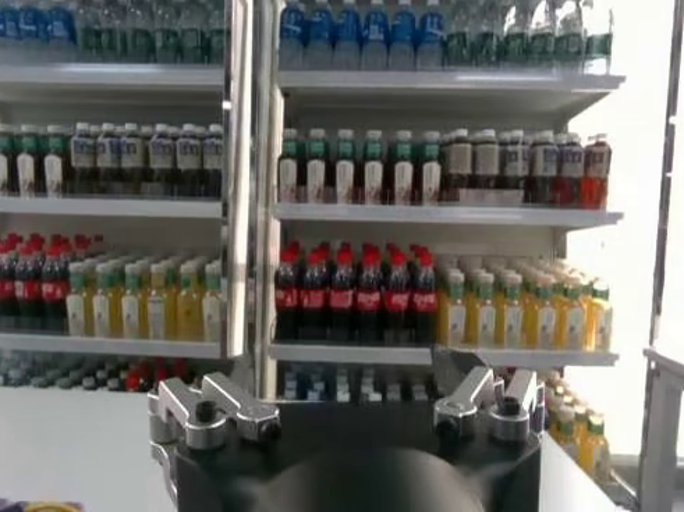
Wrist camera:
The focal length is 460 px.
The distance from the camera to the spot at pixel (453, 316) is 116.1 cm.
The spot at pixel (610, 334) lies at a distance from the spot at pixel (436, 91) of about 75.8 cm.
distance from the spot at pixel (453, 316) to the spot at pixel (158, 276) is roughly 76.4 cm
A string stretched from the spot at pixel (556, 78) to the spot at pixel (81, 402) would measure 124.0 cm.
